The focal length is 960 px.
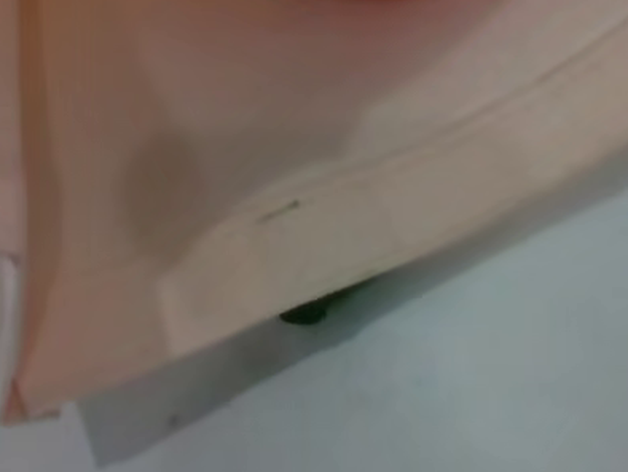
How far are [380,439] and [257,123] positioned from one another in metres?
0.11

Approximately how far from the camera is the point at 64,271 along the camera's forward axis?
303mm

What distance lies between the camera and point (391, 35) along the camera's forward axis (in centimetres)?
32.4

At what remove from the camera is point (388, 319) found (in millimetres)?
298

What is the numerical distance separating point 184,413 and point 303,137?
96 millimetres

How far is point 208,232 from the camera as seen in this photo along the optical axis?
0.30 m

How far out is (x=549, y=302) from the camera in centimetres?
29.5

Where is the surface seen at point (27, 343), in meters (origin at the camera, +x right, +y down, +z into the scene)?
(-0.085, 0.032, 0.290)

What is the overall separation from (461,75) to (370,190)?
4.8 centimetres

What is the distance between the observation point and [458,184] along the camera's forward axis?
0.30m

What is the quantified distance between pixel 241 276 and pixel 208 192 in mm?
31

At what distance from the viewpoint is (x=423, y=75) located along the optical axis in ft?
1.03

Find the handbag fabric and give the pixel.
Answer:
(340,102)

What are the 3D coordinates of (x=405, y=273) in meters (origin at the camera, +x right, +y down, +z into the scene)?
(0.029, 0.012, 0.304)

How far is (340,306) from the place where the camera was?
303mm
